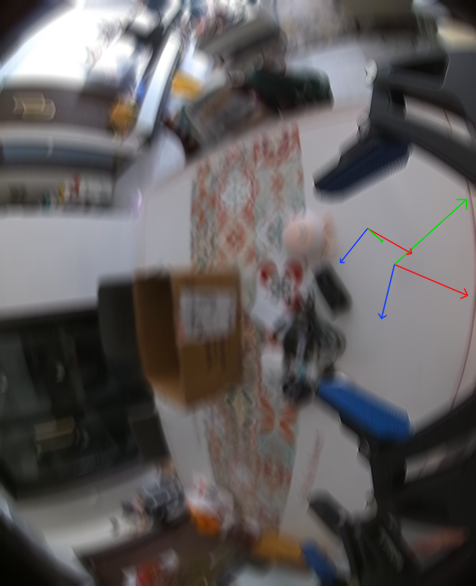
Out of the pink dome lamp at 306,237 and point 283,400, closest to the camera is the pink dome lamp at 306,237.
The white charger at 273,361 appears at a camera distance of 364 millimeters.
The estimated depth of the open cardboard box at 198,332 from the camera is 342 millimeters.
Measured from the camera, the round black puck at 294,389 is 343 millimeters away.
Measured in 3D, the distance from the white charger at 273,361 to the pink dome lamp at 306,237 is 206 millimeters.
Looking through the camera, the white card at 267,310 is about 377 millimeters away.
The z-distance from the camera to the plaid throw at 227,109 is 403 millimeters.
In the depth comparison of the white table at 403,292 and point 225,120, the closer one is the white table at 403,292.
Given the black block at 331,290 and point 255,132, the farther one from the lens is point 255,132.
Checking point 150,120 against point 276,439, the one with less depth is point 276,439.
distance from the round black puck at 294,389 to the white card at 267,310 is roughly 141 millimeters
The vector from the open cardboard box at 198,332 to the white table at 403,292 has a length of 309 millimeters.
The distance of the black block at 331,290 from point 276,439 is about 347 millimeters.
